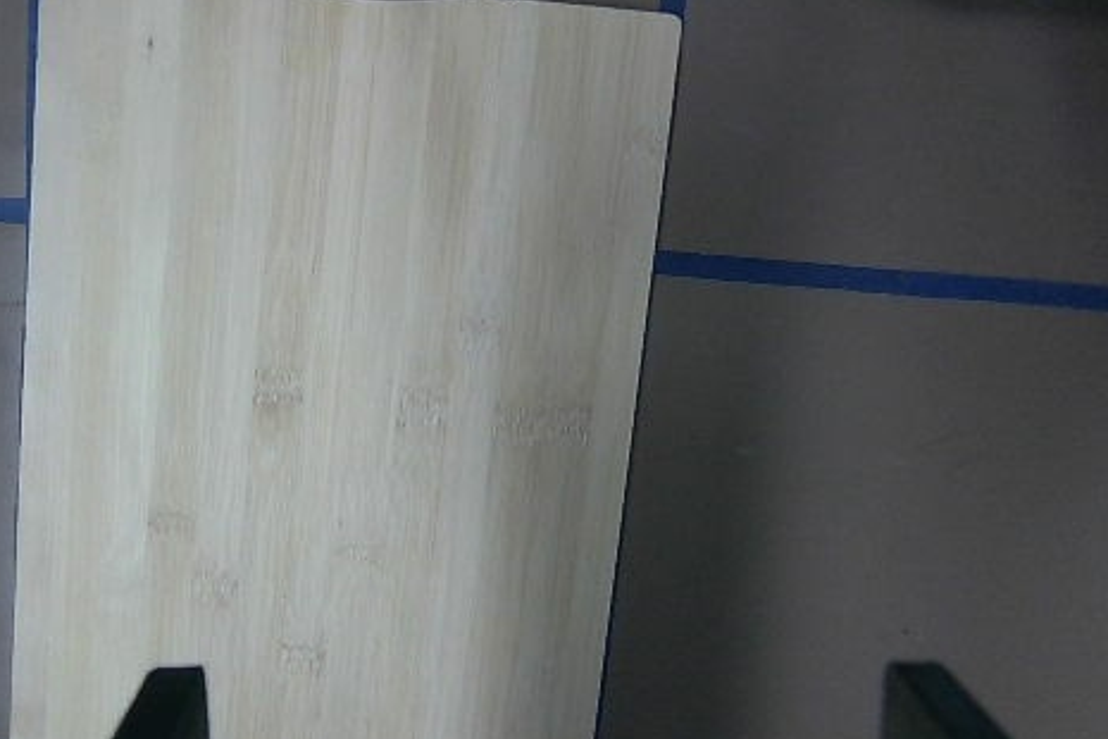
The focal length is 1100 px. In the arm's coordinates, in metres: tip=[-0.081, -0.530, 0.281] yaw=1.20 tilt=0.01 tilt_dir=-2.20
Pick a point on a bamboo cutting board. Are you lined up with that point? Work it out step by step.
Bamboo cutting board: at (344, 232)
Where the gripper would land: (492, 364)
Offset right in the image ≈ -0.056 m
Offset up in the image ≈ 0.054 m
Image right, in the arm's axes = (cos(yaw), sin(yaw)) = (cos(1.20), sin(1.20)) = (0.362, 0.932)
Image up, in the arm's axes = (-sin(yaw), cos(yaw)) = (-0.932, 0.362)
Move = offset right × image right + offset up × image up = -0.056 × (0.362, 0.932) + 0.054 × (-0.932, 0.362) = (-0.071, -0.033) m
Goal = tip + move = (-0.081, -0.530) + (-0.071, -0.033) = (-0.152, -0.563) m
Length of the move = √((-0.071)² + (-0.033)²) = 0.078 m
Lined up (within 0.02 m)? 0.078 ≥ 0.02, so no
